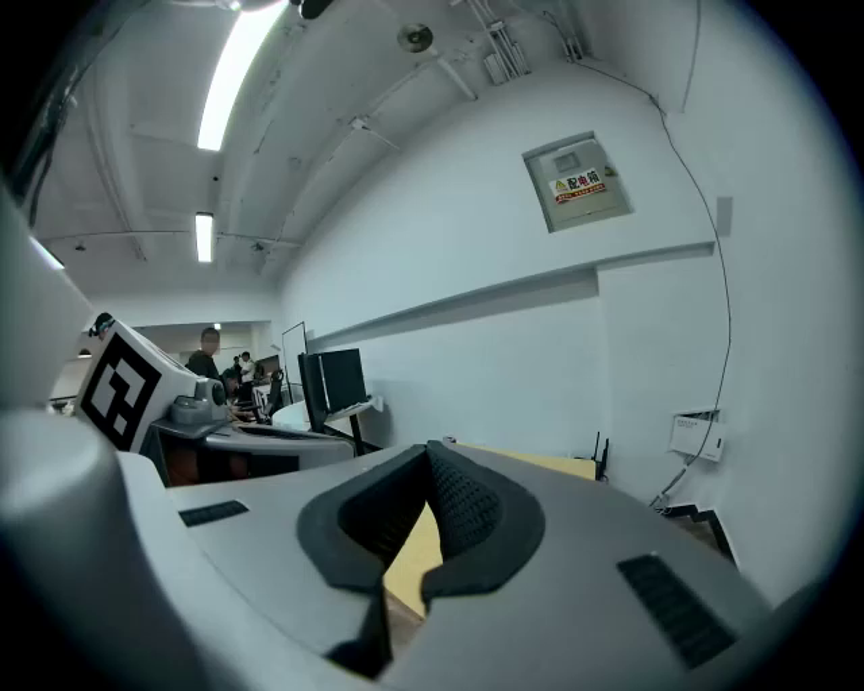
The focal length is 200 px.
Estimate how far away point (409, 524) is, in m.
0.080
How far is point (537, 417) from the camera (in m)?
1.133
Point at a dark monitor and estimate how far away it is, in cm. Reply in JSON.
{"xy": [340, 366], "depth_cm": 156.2}
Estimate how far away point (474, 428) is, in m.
1.397
